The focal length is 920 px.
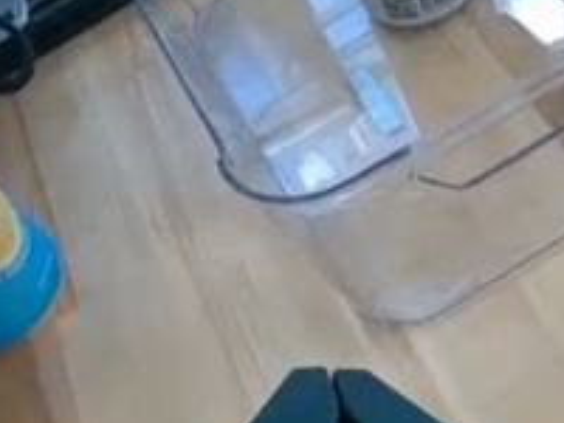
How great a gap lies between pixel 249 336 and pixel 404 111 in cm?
11.8

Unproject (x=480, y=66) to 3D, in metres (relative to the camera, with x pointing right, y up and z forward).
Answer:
(0.084, 0.062, 0.396)

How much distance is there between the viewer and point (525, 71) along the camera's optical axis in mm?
386

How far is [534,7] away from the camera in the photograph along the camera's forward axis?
15.86 inches

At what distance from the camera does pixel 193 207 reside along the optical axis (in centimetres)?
41.2

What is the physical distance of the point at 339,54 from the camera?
43.0 cm

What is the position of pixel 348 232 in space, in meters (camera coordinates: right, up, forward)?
(0.020, -0.007, 0.286)

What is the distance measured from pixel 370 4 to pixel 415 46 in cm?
2.8

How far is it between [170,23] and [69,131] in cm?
7.9

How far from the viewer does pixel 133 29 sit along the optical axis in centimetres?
49.6

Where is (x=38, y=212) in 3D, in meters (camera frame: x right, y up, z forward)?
(-0.120, -0.001, 0.446)

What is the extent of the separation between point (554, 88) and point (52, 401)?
0.782 ft

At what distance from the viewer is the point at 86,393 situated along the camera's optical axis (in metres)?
0.378

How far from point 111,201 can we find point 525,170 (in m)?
0.213

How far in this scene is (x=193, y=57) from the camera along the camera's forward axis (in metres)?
0.467

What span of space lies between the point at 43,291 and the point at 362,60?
177 millimetres

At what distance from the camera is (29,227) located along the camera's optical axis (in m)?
0.395

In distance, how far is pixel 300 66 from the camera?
435 mm
